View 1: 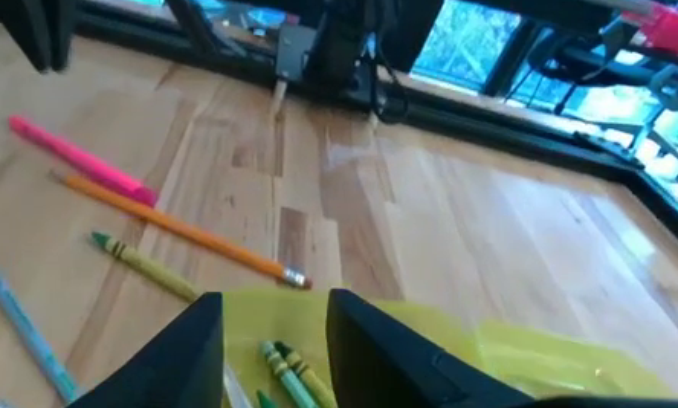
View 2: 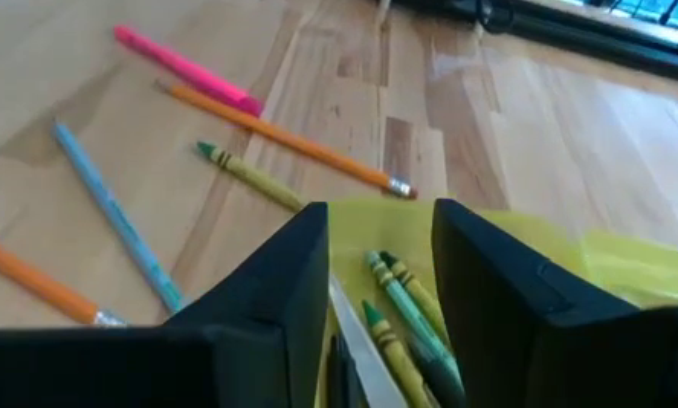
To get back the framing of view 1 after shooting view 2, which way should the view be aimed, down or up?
up
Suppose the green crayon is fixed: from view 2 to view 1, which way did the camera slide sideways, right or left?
right
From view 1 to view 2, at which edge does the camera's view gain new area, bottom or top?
bottom
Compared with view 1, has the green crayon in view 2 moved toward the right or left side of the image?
right
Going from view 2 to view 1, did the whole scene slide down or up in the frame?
down
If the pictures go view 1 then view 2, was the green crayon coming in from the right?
no
